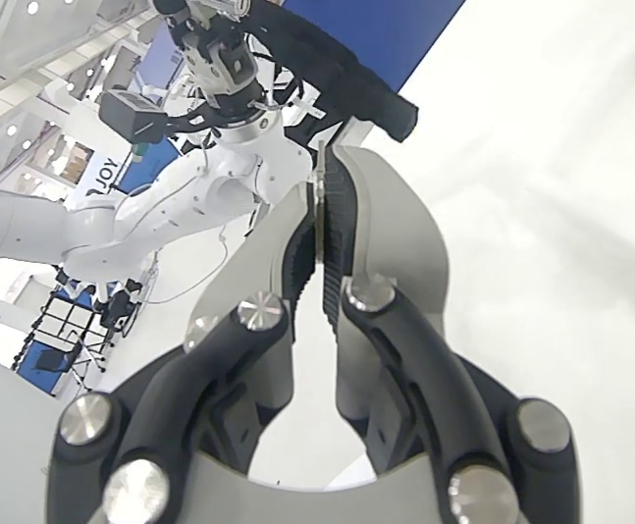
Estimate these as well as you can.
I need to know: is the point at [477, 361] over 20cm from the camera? yep
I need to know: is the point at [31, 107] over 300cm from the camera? yep
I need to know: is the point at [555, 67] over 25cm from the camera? yep
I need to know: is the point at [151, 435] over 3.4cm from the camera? yep
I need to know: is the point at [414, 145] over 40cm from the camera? yep
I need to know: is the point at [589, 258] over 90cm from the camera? nope
